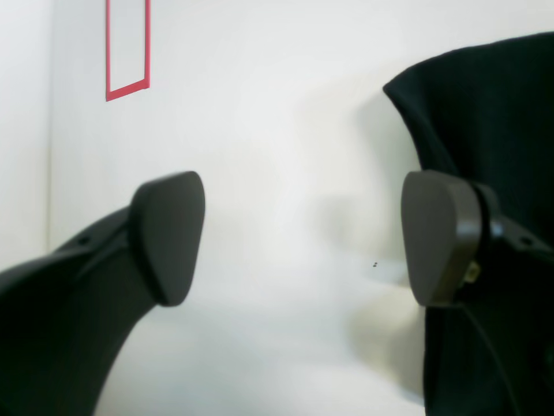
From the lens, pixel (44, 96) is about 44.7 centimeters away.
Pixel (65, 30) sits 45.5 centimeters from the camera.
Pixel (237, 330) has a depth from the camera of 24.9 centimeters.
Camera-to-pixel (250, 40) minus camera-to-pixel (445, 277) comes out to 17.8 centimeters.
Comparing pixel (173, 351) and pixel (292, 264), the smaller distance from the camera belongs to pixel (292, 264).
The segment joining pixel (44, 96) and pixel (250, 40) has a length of 34.7 centimeters.
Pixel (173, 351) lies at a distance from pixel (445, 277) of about 29.3 centimeters.
